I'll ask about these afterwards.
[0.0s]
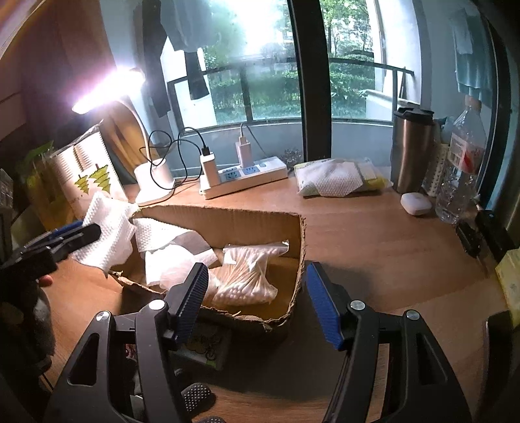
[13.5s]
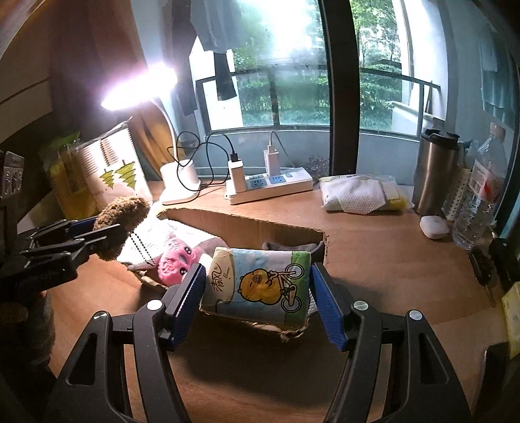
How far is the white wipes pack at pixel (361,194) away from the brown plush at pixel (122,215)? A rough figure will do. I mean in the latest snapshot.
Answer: 37 centimeters
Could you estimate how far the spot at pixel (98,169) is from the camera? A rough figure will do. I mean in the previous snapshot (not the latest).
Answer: 32 centimeters
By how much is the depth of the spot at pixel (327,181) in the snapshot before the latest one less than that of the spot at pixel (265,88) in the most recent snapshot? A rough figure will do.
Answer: 12 centimeters
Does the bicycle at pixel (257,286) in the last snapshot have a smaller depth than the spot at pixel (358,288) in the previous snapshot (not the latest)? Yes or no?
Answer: Yes
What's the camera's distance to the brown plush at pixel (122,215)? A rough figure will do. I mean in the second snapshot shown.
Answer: 16 centimeters
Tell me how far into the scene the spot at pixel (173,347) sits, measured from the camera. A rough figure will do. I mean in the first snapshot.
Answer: 6 centimeters
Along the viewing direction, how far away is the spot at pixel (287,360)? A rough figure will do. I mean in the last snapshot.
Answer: 17 centimeters
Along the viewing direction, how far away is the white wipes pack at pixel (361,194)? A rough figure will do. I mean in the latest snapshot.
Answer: 34 centimeters
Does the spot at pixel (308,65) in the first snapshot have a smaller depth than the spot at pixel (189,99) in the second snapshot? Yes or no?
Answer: Yes
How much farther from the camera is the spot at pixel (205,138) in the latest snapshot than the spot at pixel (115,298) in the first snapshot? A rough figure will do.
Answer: 31 centimeters
